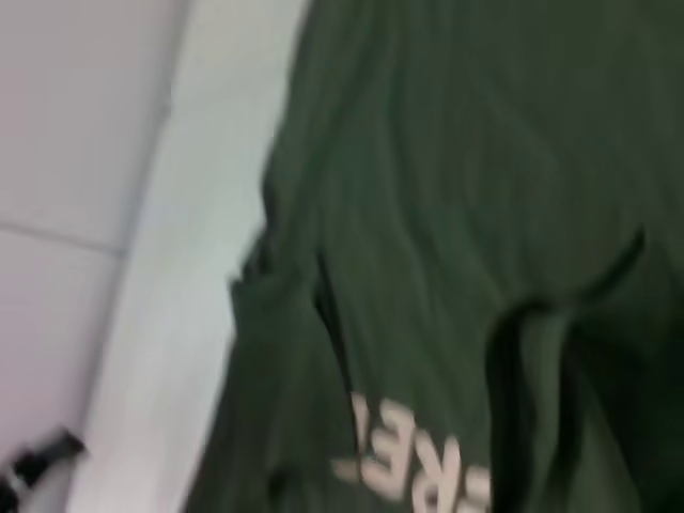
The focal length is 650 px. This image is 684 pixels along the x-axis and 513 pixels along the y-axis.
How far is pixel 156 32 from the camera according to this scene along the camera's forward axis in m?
0.894

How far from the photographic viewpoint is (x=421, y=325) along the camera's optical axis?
0.418m

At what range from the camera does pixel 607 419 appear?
0.308 meters

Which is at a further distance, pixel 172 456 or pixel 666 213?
pixel 172 456

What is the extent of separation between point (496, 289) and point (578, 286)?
0.052 m

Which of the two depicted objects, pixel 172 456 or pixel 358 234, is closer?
pixel 358 234

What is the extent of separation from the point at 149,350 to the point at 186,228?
0.145 meters

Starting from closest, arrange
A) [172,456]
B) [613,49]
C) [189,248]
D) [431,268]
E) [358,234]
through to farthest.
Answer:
[613,49] < [431,268] < [358,234] < [172,456] < [189,248]

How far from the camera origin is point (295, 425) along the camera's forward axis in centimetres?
47.4

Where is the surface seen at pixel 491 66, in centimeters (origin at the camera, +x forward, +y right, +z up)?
(43.5, 9.5, 12.8)

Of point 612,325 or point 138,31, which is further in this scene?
point 138,31

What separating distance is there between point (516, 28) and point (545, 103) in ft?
0.225

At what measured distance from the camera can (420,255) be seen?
1.428 feet

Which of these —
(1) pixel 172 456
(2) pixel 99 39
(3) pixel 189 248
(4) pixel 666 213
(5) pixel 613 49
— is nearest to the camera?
(4) pixel 666 213

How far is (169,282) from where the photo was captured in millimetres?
744

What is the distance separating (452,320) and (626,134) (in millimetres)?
143

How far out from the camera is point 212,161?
742mm

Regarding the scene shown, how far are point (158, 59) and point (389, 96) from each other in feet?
1.673

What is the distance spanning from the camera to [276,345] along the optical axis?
527mm

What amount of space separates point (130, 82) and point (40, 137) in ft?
0.461

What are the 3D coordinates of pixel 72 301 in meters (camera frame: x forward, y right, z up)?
(0.847, -0.359, -0.056)

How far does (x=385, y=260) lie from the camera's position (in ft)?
1.516

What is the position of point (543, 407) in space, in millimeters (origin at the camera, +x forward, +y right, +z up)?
(329, 98, -75)
